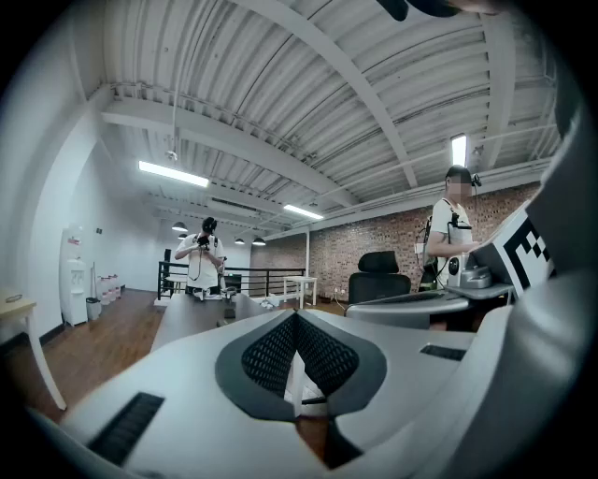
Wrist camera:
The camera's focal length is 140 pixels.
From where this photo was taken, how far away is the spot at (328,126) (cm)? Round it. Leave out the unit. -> 168
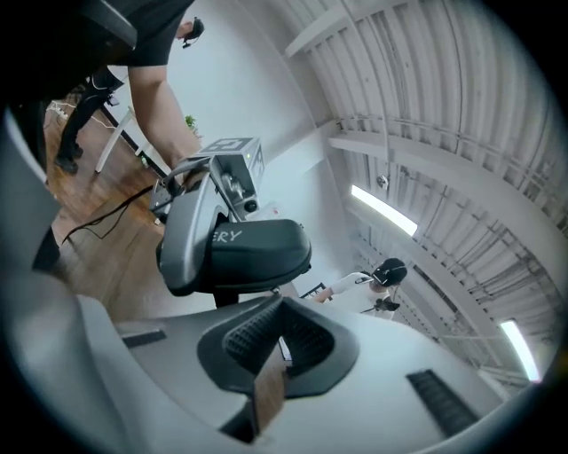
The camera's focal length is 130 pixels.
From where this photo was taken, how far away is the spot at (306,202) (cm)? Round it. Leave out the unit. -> 311
